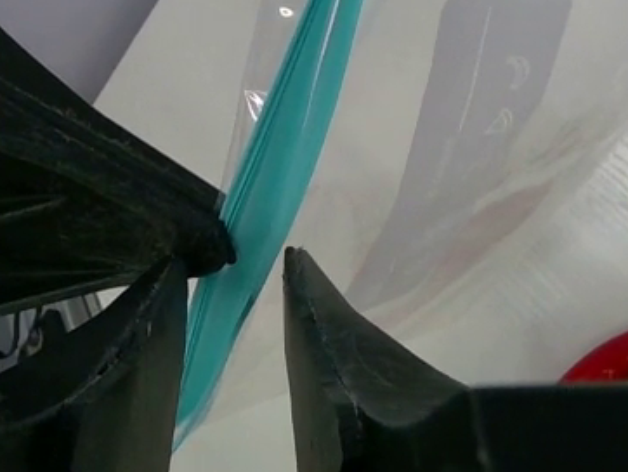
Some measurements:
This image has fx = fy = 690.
Q1. Which one is farther, camera-wise: the spot at pixel x=7, y=262 or the spot at pixel x=394, y=115?
A1. The spot at pixel x=394, y=115 is more distant.

Q2. Who is nearer to the camera, the spot at pixel x=313, y=332 or the spot at pixel x=604, y=309?
A2. The spot at pixel x=313, y=332, I think.

Q3. What's the camera depth reading for the spot at pixel x=65, y=320?
A3. Depth: 24.2 inches.

Q4. Can you measure the spot at pixel x=7, y=262 to the spot at pixel x=604, y=309?
A4. About 9.6 inches.

